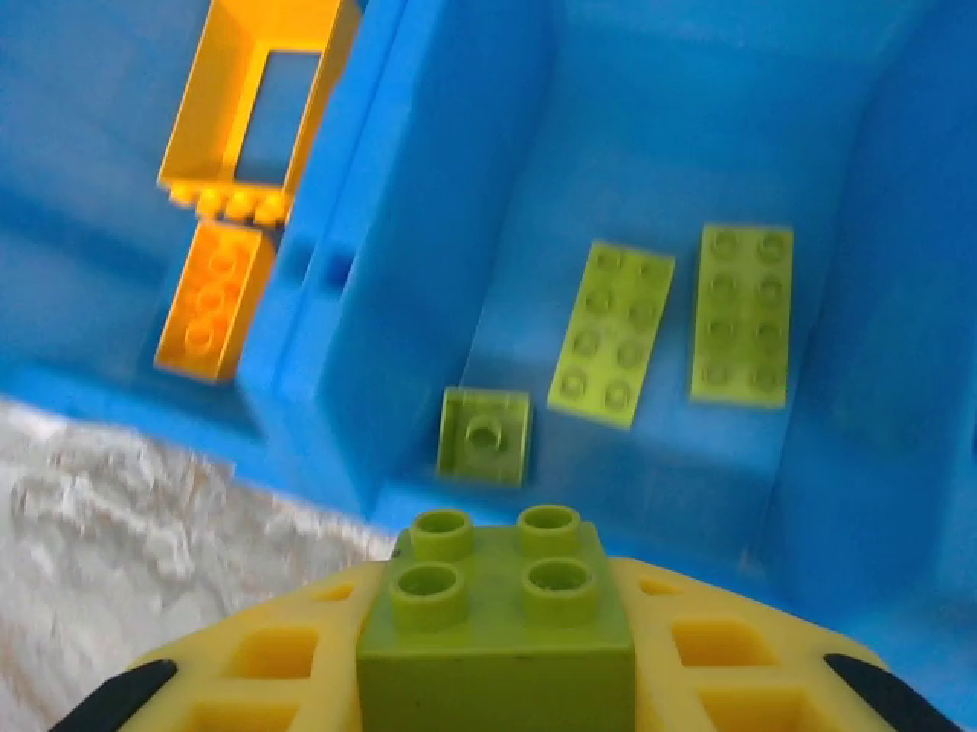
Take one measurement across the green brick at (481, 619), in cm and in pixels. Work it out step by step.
Physical size ≈ 3.1 cm
Edges: (368, 619), (626, 619)
Size in pixels = 626 − 368 = 258 px
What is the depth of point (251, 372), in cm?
14.3
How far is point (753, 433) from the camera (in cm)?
22.2
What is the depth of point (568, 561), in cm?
7.3
